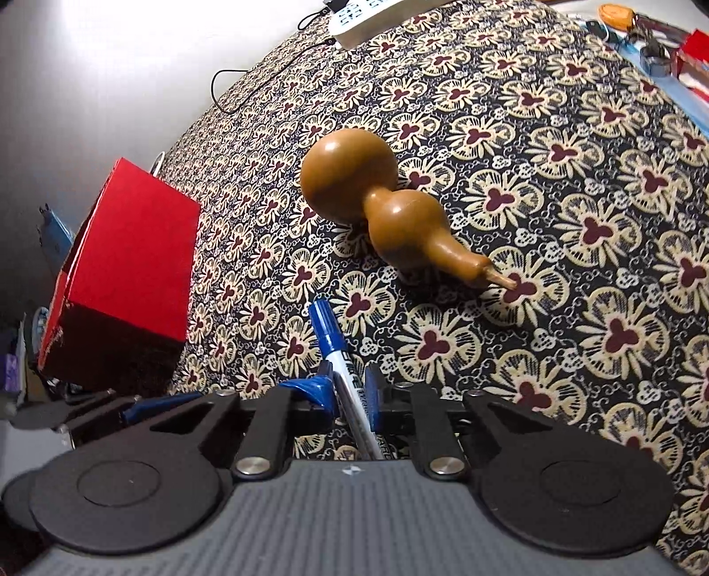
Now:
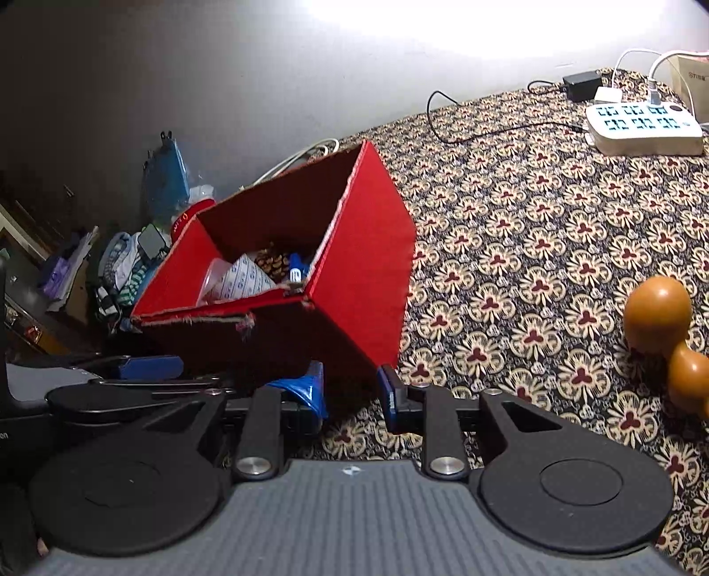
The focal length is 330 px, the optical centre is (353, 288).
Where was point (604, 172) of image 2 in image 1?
[343, 67]
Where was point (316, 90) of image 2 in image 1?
[134, 117]
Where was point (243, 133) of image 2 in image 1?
[98, 179]
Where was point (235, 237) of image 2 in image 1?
hidden
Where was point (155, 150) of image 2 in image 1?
[41, 225]
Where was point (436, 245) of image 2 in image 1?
[210, 210]
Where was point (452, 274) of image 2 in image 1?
[217, 229]
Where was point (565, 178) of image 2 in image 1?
[307, 94]
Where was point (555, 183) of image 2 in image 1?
[299, 103]
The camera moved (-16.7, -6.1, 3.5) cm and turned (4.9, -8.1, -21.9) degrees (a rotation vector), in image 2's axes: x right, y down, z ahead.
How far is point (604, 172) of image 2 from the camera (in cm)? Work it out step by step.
Match in image 1: (343, 67)
Lens distortion: too large to triangulate
Depth ≈ 27.4 cm
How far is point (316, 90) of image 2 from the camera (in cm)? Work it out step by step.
Match in image 1: (134, 117)
Lens distortion: too large to triangulate
Depth ≈ 61.7 cm
